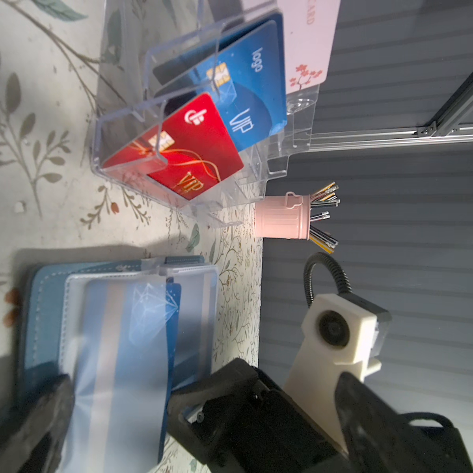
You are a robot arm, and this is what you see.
Would the credit cards located at [151, 319] have to shift right in the image to move horizontally toward the blue VIP card located at [245, 94]? -> yes
Seen from in front of a backlit sign showing this photo, does the credit cards located at [151, 319] appear to the right or left of the pink-white card located at [309, 41]? -> left
If a reach ended at the pink-white card located at [309, 41] instead of the red VIP card located at [185, 151], which way must the arm go to fix it, left or right? -> left
Scanning the photo from top to bottom, which of the credit cards located at [151, 319] or the pink-white card located at [309, 41] would you reach first? -> the pink-white card
Treating the image as a 2D array with row 0 at the bottom, is the blue VIP card located at [245, 94] in a lower-numbered row than the credit cards located at [151, 319]? -> no
